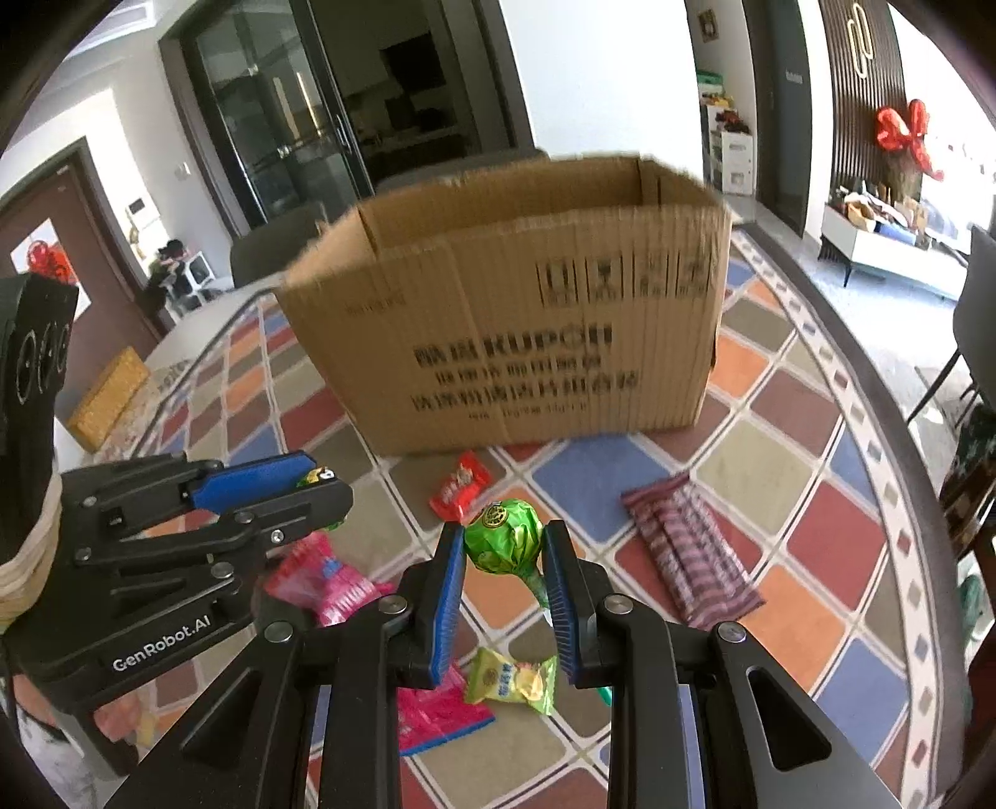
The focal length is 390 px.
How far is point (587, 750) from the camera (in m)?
0.132
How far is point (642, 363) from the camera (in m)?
0.194
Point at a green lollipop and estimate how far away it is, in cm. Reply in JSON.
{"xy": [503, 540], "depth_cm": 10.5}
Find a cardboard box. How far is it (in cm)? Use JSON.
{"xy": [534, 299], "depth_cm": 16.8}
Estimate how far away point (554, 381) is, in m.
0.209
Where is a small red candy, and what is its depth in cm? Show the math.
Position in the image: (458, 493)
Opposite edges: (441, 518), (480, 462)
Span in the image = √((480 - 441)² + (518 - 462)²) = 68 px
Actual span ≈ 4.3 cm
Distance from the camera = focal length · actual span / span in the image = 390 · 4.3 / 68 = 24.7 cm
